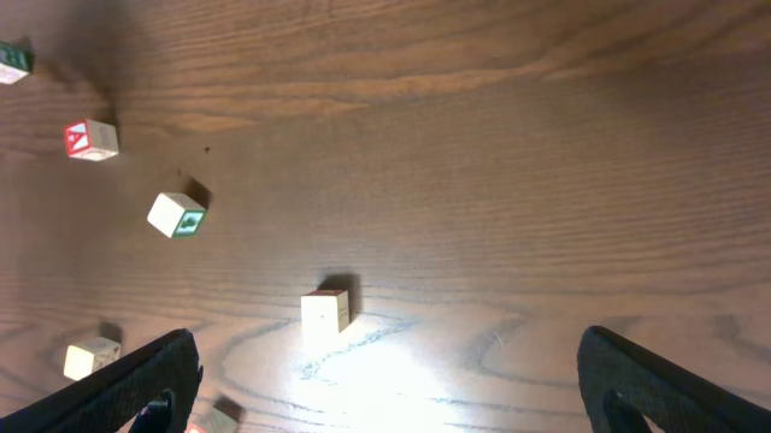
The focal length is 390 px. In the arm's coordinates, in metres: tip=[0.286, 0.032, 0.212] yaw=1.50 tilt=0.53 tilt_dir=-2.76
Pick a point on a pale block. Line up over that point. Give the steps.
Pale block: pixel (92, 354)
Where the gripper would land: (451, 270)
Error right in the image ≈ -0.329 m
Error up in the image ≈ -0.086 m
Image right, in the arm's axes = (cos(yaw), sin(yaw)) = (cos(1.50), sin(1.50)) = (0.071, 0.997)
Image up, in the arm's axes = (-sin(yaw), cos(yaw)) = (-0.997, 0.071)
Move = error right × image right + error up × image up = -0.329 × (0.071, 0.997) + (-0.086) × (-0.997, 0.071) = (0.062, -0.334) m
New position = tip + move = (0.286, 0.032) + (0.062, -0.334) = (0.348, -0.302) m
Distance to move = √(0.062² + (-0.334)²) = 0.340 m
Lined up already (within 0.02 m)? 0.340 ≥ 0.02, so no
